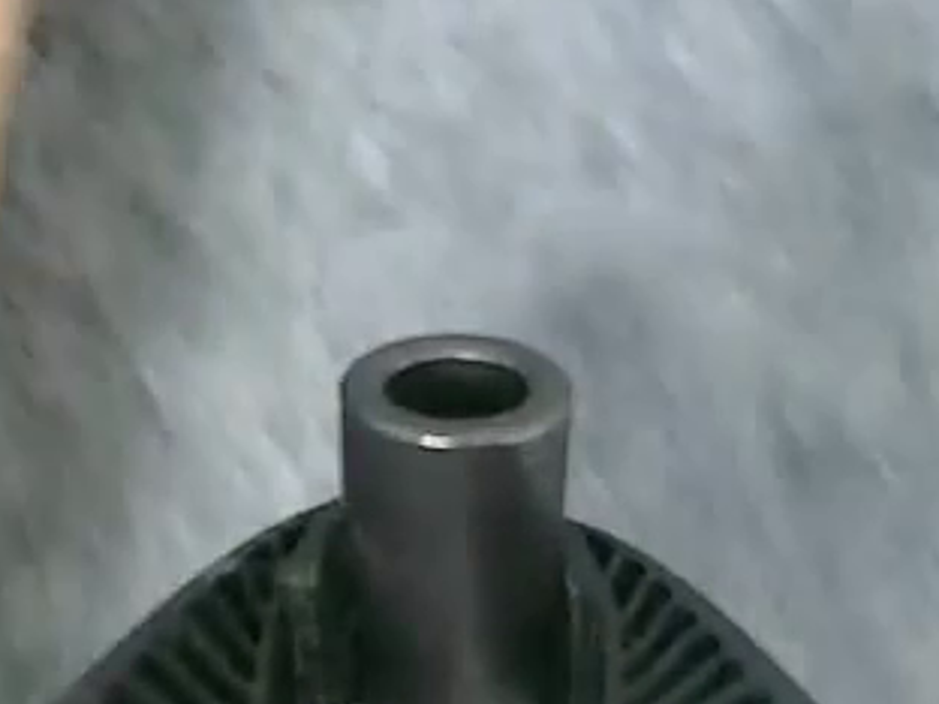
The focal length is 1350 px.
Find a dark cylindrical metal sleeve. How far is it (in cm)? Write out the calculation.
Position in the image: (449, 485)
Edges: (350, 562), (564, 562)
Span in pixels = 564 - 350 = 214 px
Physical span ≈ 1.7 cm
Distance from the camera = focal length · physical span / span in pixels = 1350 · 1.7 / 214 = 10.7 cm
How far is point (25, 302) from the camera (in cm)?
14.6
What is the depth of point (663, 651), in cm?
10.6
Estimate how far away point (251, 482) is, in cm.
14.9
